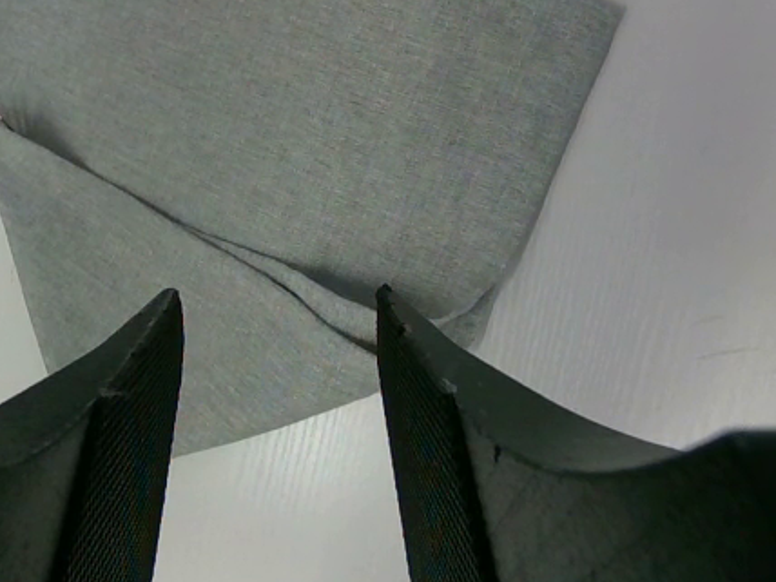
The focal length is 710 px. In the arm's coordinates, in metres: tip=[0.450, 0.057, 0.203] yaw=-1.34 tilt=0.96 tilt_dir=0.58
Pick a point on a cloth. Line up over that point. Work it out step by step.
Cloth: at (276, 115)
Spot straight below the gripper: (463, 248)
Offset right in the image: about -0.094 m
Offset up in the image: about 0.065 m
Image right, in the arm's axes = (cos(yaw), sin(yaw)) = (cos(-1.34), sin(-1.34)) = (0.229, -0.973)
Image up, in the arm's axes = (-sin(yaw), cos(yaw)) = (0.973, 0.229)
Move = offset right * image right + offset up * image up = -0.094 * (0.229, -0.973) + 0.065 * (0.973, 0.229) = (0.042, 0.106) m
New position = tip + move = (0.450, 0.057) + (0.042, 0.106) = (0.492, 0.163) m
Length of the move = sqrt(0.042^2 + 0.106^2) = 0.114 m
Already lined up (within 0.02 m)? 0.114 >= 0.02, so no
